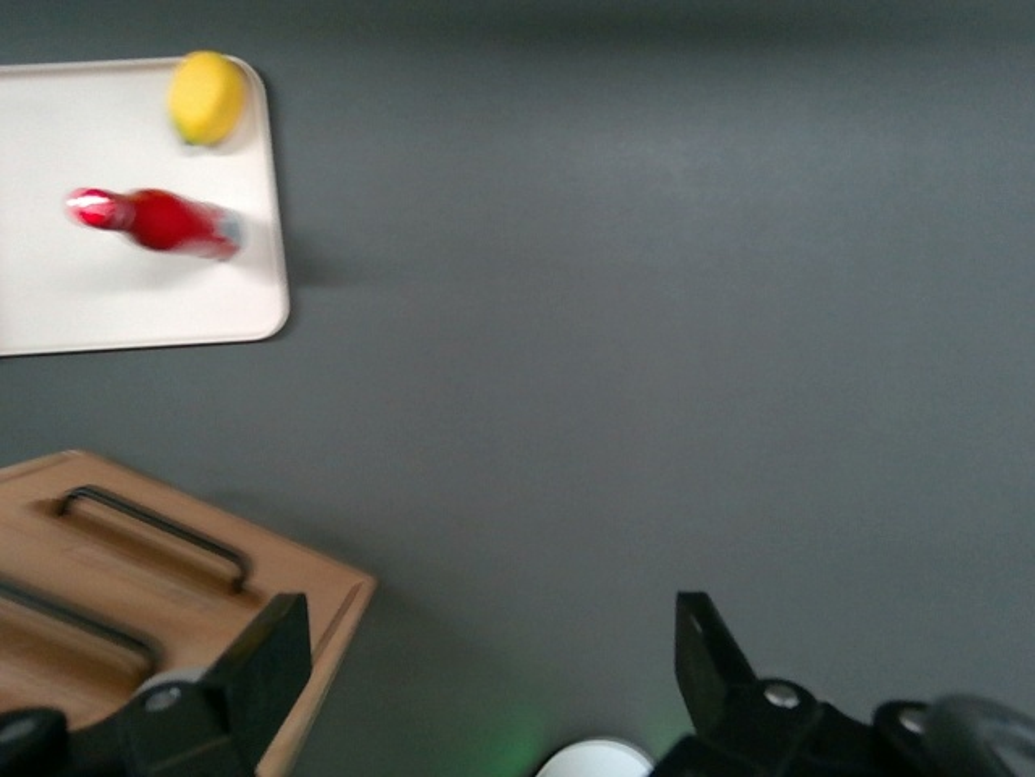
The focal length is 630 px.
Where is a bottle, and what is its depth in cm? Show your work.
Pixel: (159, 219)
Edge pixels: (146, 246), (162, 192)
Size in the image = √((162 − 146)² + (246 − 192)²) = 56 px
True size ≈ 4.5 cm
Depth = focal length × true size / size in the image = 630 × 4.5 / 56 = 50.6 cm
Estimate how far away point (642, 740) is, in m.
0.70
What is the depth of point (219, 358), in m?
0.63
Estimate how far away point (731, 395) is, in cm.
65.2
